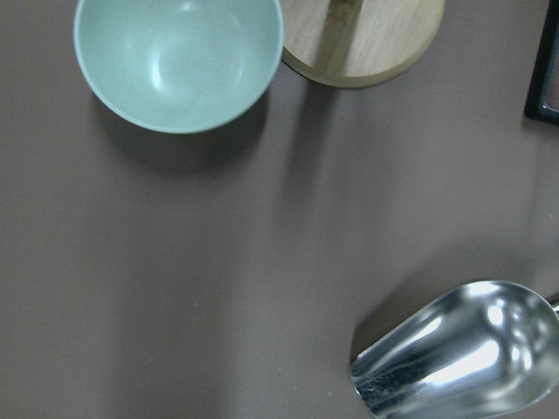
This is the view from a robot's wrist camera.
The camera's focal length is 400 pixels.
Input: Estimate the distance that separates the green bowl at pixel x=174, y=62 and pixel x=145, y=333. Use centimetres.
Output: 21.0 cm.
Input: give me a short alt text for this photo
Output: a mint bowl, a round wooden piece and a shiny metal scoop on a grey surface.
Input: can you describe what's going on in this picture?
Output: a mint green bowl sits at the top left next to a round wooden piece, and a shiny metal scoop lies at the bottom right. they're all on a plain grey surface with a lot of empty space in the middle. part of a dark-edged object also pokes in at the top right.
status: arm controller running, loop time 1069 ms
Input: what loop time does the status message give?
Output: the loop time is 1069 ms.
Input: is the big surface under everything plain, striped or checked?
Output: plain
